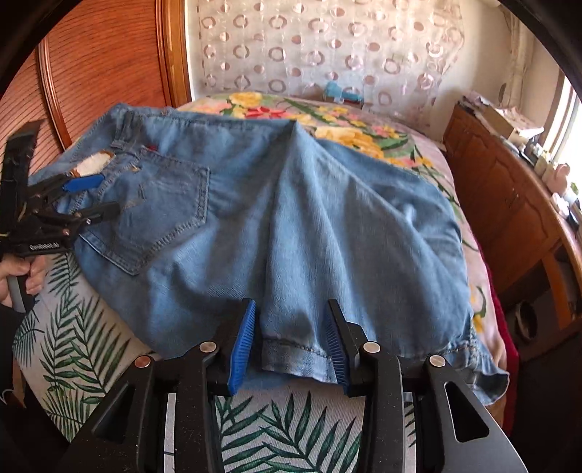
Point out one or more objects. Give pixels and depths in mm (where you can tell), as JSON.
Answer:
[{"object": "wooden wardrobe", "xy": [102, 55]}, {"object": "leg hem", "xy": [298, 360], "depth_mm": 126}, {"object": "legs", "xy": [327, 218]}, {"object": "wooden cabinet", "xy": [509, 204]}]

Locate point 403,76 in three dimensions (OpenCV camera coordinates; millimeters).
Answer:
(930, -1439, 1281)

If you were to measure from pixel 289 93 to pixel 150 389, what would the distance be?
2.141 meters

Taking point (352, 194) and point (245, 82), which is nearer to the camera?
point (352, 194)

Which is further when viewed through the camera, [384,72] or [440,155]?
[384,72]

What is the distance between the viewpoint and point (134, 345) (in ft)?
0.494

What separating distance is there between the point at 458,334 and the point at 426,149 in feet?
3.778

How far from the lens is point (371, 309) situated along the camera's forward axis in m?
0.157

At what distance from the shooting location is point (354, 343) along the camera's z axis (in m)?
0.085

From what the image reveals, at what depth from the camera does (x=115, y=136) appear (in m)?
0.260

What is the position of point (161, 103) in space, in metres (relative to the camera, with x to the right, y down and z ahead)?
(-0.674, -0.821, 0.919)

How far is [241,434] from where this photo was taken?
12.2 cm

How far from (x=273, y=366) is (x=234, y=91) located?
7.387ft

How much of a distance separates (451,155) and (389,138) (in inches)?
40.54

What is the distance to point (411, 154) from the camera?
855 mm

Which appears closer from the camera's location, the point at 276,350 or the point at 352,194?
the point at 276,350

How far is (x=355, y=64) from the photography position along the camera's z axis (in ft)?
4.402

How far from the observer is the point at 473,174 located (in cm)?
116.2
